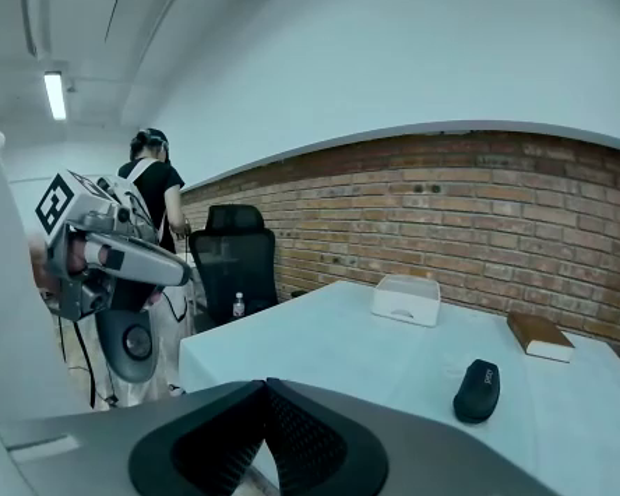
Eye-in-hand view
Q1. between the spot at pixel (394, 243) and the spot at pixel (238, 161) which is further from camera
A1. The spot at pixel (238, 161) is deeper.

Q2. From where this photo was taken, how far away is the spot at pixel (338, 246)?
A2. Maybe 1.139 metres.

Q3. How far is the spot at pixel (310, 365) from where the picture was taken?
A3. It's 0.398 metres away.

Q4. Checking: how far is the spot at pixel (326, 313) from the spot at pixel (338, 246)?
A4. They're about 0.540 metres apart.

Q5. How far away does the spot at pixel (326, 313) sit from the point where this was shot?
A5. Close to 0.654 metres.

